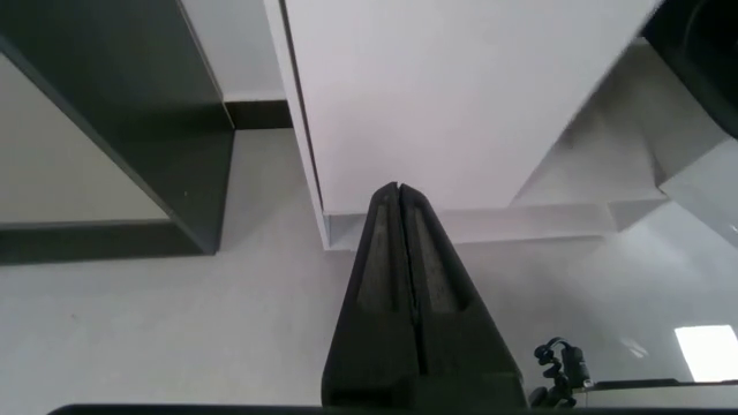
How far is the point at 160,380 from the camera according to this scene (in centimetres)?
41.5

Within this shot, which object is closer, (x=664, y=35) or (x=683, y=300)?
(x=664, y=35)

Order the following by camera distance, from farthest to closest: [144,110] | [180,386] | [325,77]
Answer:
[180,386] → [144,110] → [325,77]

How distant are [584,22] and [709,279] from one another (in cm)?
46.6

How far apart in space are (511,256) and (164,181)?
41.2 centimetres

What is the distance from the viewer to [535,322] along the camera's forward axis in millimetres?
461

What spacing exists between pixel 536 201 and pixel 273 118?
0.379 metres

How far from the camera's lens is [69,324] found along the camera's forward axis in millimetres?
437

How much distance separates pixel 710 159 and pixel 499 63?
10.29 inches

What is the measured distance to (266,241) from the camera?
491 mm

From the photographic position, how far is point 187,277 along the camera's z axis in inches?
18.31

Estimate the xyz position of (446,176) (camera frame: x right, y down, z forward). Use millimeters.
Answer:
(70, -34, 343)

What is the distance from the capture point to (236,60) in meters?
0.475

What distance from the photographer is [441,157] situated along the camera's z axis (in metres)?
0.316

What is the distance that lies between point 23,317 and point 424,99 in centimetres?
51.6

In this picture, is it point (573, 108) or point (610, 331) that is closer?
point (573, 108)

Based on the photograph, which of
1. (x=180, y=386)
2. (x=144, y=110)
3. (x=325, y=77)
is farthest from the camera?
(x=180, y=386)

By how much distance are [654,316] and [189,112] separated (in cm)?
60.2

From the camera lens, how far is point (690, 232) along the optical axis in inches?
20.44

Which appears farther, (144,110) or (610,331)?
(610,331)

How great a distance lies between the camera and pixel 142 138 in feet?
1.040

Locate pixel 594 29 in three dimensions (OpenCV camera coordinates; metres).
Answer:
(0.130, -0.107, 0.217)

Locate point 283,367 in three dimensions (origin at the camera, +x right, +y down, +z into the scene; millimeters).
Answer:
(-97, 171, 426)
